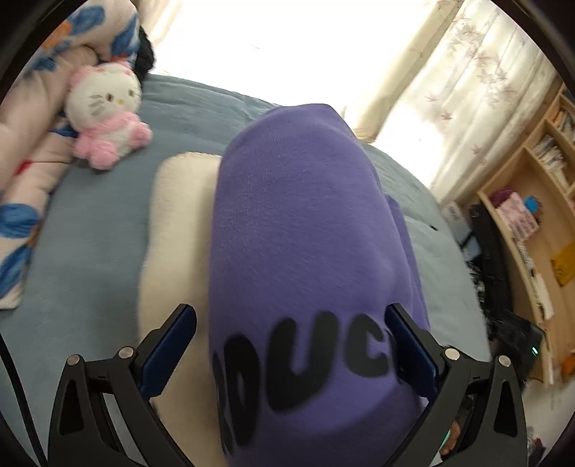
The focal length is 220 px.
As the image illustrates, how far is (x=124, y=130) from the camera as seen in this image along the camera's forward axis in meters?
0.257

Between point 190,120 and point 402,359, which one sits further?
point 190,120

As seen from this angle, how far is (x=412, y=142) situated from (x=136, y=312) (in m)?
1.138

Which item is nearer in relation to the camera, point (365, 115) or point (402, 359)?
point (402, 359)

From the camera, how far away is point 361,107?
2.351 feet

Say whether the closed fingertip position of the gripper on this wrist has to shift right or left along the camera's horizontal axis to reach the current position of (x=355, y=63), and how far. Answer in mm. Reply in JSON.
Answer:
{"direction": "right", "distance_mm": 246}

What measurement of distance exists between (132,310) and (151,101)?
577 mm

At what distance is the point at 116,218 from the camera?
10.80 inches

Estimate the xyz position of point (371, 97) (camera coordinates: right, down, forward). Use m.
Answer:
(0.327, -0.567, 0.676)

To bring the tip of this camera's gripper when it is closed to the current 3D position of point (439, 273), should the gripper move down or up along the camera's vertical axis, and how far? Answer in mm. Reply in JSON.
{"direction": "down", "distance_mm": 61}

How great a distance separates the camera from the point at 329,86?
654 millimetres

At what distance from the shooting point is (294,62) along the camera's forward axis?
1.886ft

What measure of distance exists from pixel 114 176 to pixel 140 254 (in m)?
0.175

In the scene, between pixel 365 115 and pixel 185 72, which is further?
pixel 365 115

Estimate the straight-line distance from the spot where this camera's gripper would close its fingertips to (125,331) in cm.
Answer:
23.1

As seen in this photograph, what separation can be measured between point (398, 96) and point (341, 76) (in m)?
0.249

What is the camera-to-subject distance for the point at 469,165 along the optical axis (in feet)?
2.723

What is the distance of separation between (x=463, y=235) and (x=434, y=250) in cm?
69.8

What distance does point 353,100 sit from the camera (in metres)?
0.695

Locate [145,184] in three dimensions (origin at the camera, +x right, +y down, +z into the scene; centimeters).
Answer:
(-24.9, -10.6, 32.5)

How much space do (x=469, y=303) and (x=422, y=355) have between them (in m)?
0.878

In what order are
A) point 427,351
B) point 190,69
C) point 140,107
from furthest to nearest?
point 190,69 → point 140,107 → point 427,351

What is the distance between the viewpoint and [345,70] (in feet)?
1.952

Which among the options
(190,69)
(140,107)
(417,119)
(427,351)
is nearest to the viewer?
(427,351)

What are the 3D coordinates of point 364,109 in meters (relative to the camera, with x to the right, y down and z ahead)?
(0.306, -0.533, 0.723)

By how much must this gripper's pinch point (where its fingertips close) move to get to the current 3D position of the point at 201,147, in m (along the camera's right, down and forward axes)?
(-0.190, -0.251, 0.303)

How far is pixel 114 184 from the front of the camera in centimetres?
29.5
